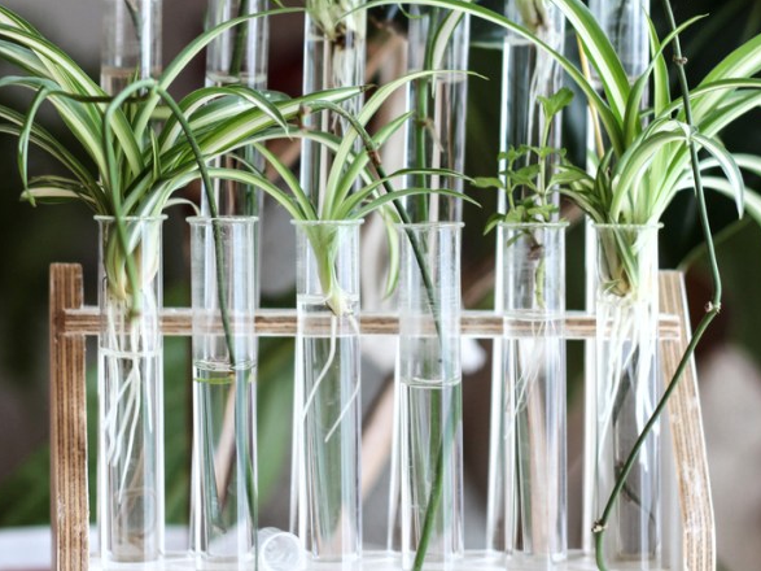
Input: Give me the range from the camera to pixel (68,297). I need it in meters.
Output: 0.826 m
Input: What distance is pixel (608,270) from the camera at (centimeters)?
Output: 78.6 cm
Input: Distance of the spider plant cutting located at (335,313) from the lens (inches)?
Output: 31.1 in
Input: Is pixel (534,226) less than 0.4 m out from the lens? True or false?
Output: false
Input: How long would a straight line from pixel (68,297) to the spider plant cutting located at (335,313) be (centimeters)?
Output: 12.1 cm
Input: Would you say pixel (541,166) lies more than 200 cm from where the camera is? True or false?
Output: false
